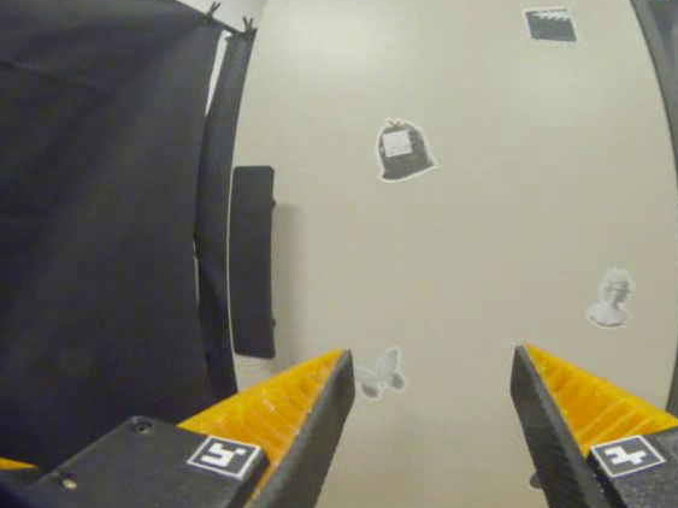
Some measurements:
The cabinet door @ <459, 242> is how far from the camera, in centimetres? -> That's 24.7 centimetres.
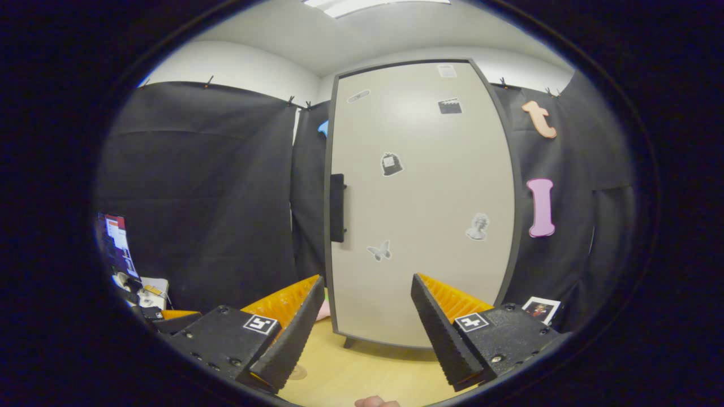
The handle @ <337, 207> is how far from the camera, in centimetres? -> That's 39.2 centimetres.
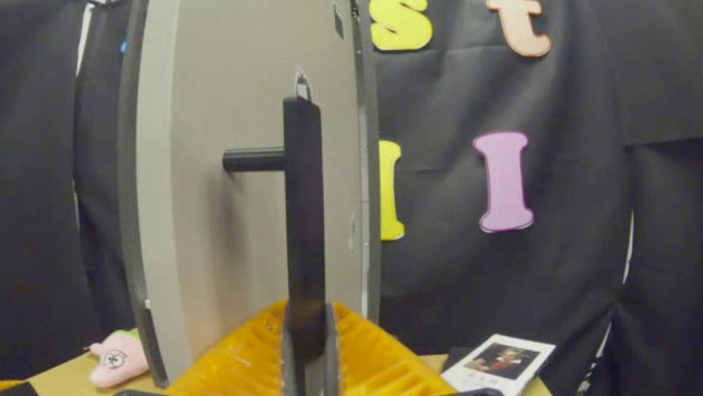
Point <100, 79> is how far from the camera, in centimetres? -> That's 42.7 centimetres.
